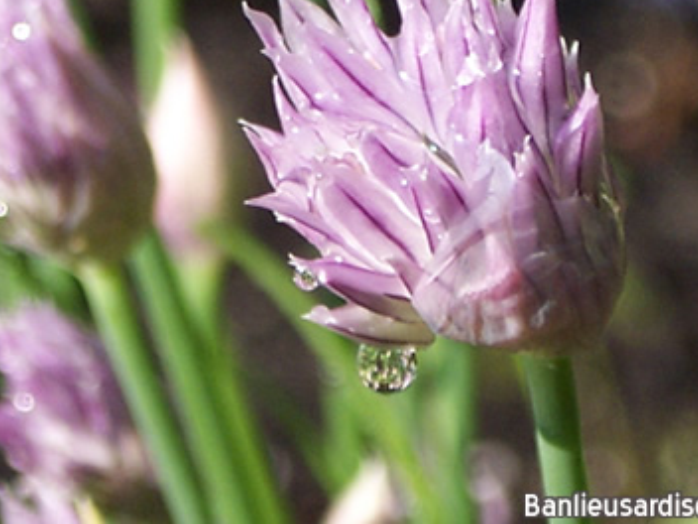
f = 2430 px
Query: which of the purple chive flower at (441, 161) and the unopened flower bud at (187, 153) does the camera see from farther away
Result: unopened flower bud
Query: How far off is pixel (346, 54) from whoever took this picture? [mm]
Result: 141
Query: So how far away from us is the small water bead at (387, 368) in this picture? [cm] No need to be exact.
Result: 16
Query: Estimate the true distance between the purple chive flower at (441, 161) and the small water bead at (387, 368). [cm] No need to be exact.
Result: 2
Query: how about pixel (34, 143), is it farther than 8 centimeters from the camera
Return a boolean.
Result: True
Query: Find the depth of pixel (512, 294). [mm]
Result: 138
